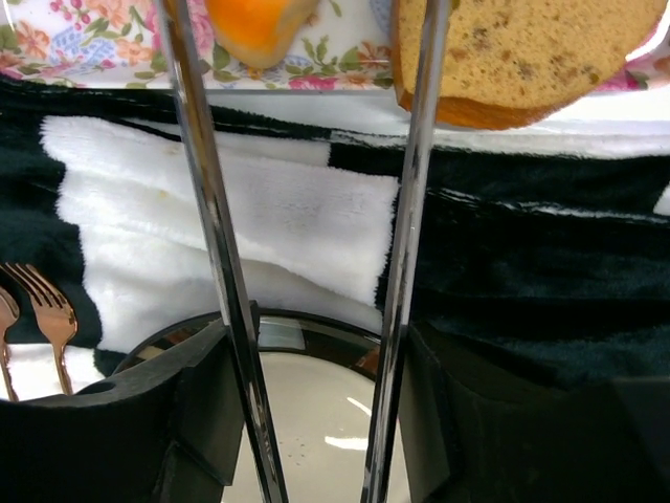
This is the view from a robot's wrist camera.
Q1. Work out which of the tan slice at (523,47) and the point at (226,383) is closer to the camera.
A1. point at (226,383)

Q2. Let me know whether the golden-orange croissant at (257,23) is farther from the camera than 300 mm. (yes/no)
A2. no

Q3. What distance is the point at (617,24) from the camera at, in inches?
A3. 5.3

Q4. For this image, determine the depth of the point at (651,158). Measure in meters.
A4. 0.174

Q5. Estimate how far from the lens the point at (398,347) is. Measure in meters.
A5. 0.108

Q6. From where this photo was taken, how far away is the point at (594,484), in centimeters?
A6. 3.3

